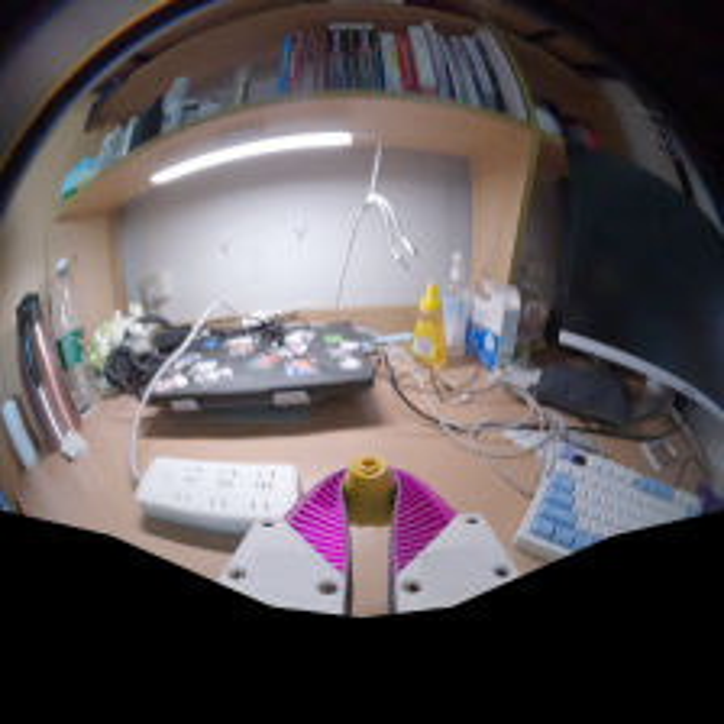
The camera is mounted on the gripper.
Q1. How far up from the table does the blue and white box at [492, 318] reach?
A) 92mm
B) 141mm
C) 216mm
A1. B)

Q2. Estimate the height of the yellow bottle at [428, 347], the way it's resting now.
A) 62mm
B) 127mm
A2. B)

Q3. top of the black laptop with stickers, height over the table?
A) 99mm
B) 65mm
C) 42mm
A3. B)

